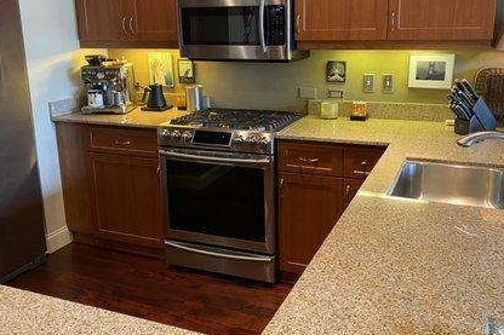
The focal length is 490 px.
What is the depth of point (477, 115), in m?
2.498
